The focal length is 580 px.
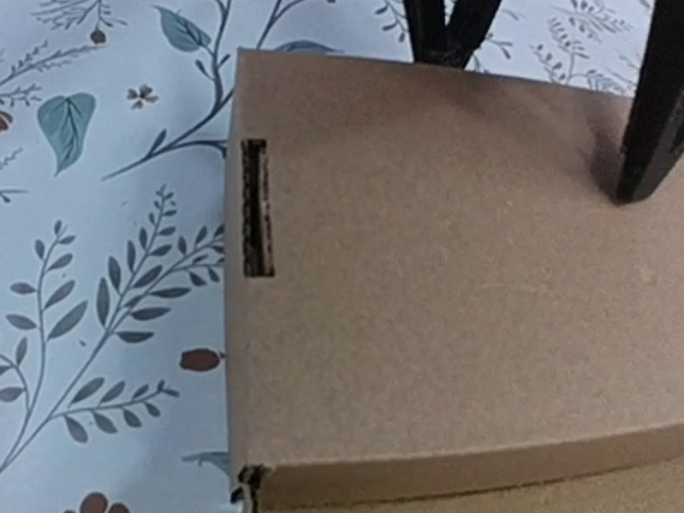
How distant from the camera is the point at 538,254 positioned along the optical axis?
11.1 cm

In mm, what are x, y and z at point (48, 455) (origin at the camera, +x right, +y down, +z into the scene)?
(-66, 46, 117)

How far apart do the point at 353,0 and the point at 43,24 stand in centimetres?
12.6

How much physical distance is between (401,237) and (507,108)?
51 mm

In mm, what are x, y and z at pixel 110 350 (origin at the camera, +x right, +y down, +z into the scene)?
(-56, 23, 134)

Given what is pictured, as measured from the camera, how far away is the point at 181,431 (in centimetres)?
12.8

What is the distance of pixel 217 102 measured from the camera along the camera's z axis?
18.3 centimetres

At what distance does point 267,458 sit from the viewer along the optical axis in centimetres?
8.0

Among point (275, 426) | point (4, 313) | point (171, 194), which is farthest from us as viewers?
point (171, 194)

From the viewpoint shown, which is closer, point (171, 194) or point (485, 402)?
point (485, 402)

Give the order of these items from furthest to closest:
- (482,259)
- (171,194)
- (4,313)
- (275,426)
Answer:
(171,194), (4,313), (482,259), (275,426)

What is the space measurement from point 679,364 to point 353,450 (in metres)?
0.070

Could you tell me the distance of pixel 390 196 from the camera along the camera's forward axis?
11.1 cm

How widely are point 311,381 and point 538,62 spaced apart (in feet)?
0.664

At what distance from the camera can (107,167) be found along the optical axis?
0.529 ft

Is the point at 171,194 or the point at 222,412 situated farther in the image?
the point at 171,194

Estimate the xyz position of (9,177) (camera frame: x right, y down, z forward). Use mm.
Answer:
(-97, -24, 152)

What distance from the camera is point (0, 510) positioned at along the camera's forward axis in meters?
0.107

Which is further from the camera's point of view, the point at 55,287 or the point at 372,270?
the point at 55,287

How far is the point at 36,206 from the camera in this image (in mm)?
149

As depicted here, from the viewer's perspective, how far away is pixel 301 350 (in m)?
0.090

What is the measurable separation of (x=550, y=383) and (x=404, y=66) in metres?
0.080
